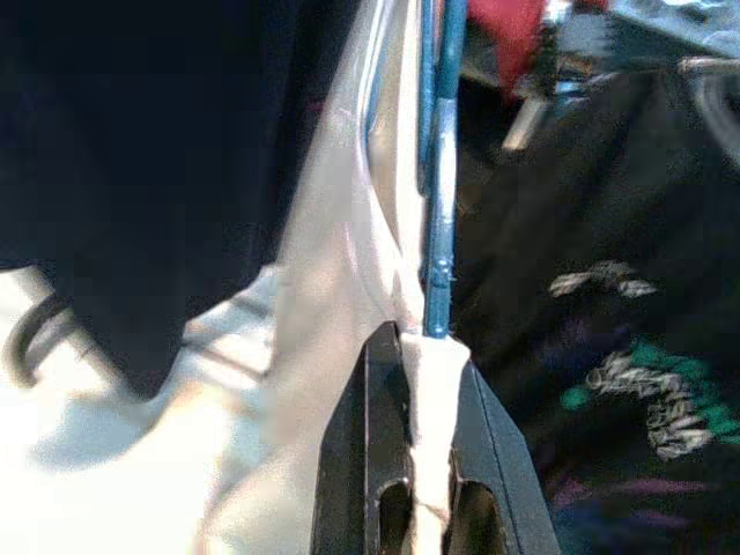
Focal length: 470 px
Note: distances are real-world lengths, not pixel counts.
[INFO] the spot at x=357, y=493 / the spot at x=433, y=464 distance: 0.012 m
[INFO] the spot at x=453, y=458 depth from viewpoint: 0.069 m
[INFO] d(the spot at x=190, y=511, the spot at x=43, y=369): 0.359 m
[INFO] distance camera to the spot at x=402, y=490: 0.067 m
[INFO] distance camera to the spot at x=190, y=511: 0.773 m
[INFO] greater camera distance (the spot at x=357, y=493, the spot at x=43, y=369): the spot at x=43, y=369
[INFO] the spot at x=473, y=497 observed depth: 0.067 m
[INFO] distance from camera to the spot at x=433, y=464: 0.070 m
